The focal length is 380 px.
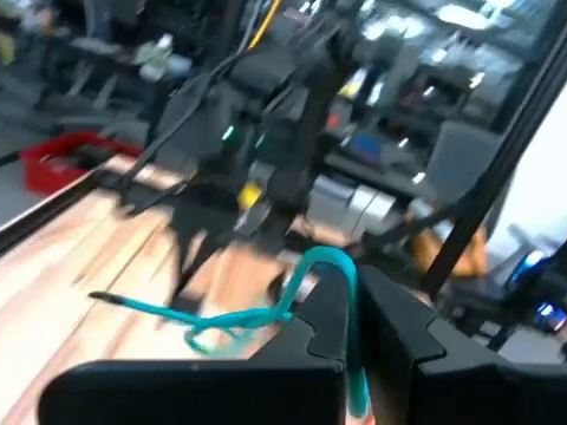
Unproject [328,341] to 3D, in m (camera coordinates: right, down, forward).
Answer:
(0.008, 0.021, 0.062)

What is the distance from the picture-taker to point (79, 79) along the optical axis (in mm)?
2702

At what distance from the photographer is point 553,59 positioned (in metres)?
0.616

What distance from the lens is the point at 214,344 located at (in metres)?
0.520

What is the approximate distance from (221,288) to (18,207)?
177.4cm

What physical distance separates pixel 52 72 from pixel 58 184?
1630 millimetres

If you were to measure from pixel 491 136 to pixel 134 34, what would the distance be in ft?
9.484

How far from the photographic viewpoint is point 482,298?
872 mm

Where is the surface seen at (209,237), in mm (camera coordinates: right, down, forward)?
(-80, 28, 423)

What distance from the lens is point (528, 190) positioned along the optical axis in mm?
2373

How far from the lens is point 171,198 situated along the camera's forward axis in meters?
0.429

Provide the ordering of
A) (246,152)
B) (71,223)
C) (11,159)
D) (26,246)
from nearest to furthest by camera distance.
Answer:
(246,152), (26,246), (71,223), (11,159)

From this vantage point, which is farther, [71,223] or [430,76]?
[430,76]

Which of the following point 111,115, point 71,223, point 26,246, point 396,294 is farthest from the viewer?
point 111,115

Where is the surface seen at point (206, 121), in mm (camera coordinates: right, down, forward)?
(-69, -82, 350)

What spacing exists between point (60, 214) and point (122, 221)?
95 millimetres

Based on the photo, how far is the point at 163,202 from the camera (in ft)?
1.448

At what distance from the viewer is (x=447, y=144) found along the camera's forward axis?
158.7 centimetres

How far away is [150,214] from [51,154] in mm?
1813

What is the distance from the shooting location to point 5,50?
2.798 metres

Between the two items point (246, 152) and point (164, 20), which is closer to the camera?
point (246, 152)

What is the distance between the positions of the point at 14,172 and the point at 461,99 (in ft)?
11.713

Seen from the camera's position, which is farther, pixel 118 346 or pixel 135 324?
pixel 135 324
